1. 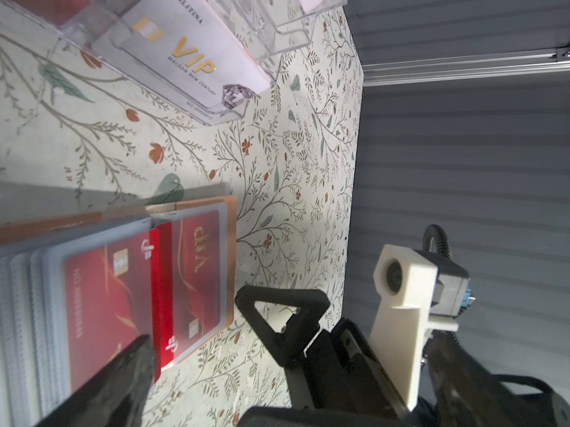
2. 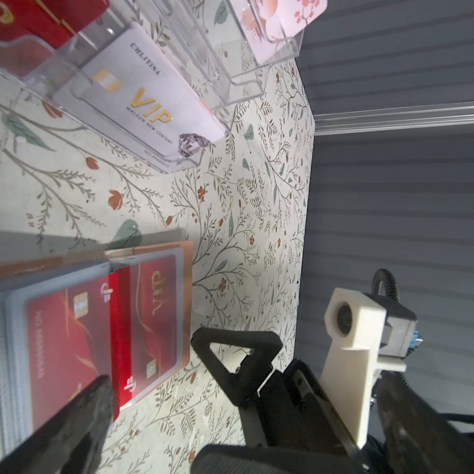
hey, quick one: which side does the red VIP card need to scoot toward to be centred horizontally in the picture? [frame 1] right
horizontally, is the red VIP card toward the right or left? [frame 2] left
